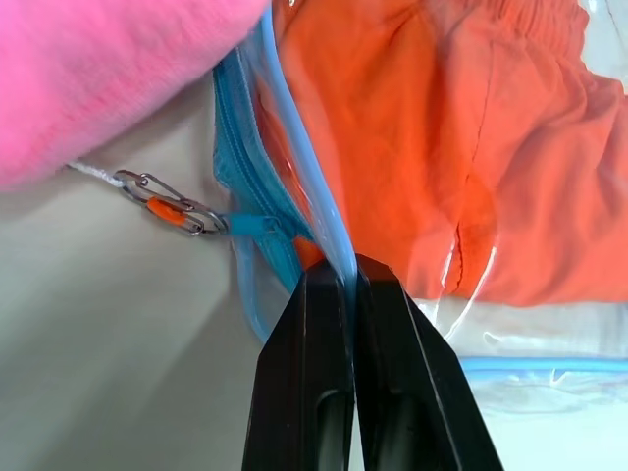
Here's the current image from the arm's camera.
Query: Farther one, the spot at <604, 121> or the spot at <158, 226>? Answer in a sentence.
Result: Depth comparison of the spot at <604, 121> and the spot at <158, 226>: the farther is the spot at <604, 121>.
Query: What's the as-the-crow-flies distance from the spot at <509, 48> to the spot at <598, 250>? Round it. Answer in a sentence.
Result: The spot at <509, 48> and the spot at <598, 250> sit about 3 inches from each other.
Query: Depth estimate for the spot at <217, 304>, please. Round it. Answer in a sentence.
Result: The camera is separated from the spot at <217, 304> by 4 inches.
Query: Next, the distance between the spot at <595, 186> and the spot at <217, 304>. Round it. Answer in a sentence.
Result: The 3D distance between the spot at <595, 186> and the spot at <217, 304> comes to 6 inches.
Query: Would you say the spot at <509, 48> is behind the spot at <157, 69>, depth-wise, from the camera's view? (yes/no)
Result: Yes
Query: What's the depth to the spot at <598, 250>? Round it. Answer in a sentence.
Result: In this image, the depth of the spot at <598, 250> is roughly 6 inches.
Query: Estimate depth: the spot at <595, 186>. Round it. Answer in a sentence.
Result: From where the picture was taken, the spot at <595, 186> is about 6 inches away.
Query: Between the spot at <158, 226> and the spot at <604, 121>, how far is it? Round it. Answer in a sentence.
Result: The spot at <158, 226> lies at a distance from the spot at <604, 121> of about 7 inches.
